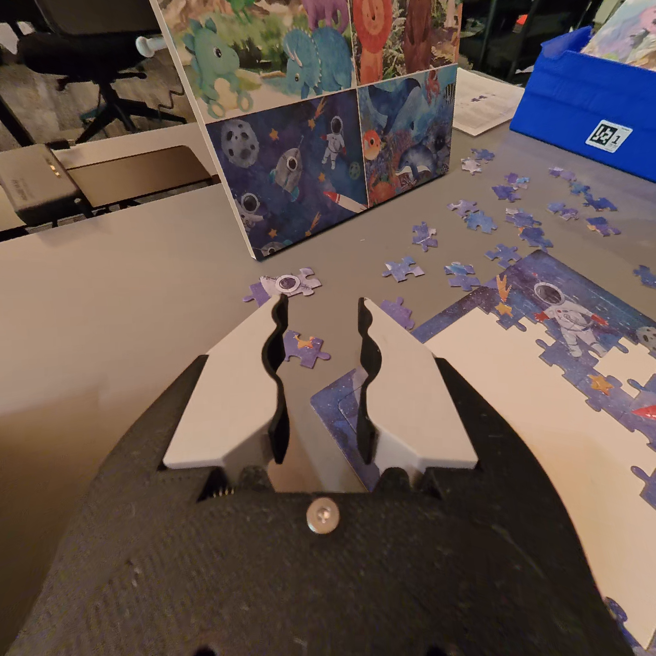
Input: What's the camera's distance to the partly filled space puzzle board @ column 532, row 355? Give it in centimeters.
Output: ~22.8 cm
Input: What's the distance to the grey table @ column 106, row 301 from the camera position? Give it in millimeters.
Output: ~238 mm
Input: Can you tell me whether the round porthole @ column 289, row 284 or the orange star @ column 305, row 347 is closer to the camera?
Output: the orange star
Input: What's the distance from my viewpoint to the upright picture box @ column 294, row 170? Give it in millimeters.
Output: ~254 mm
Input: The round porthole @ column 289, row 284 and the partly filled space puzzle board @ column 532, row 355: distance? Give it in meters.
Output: ~0.217 m
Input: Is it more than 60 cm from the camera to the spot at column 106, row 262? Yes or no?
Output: no
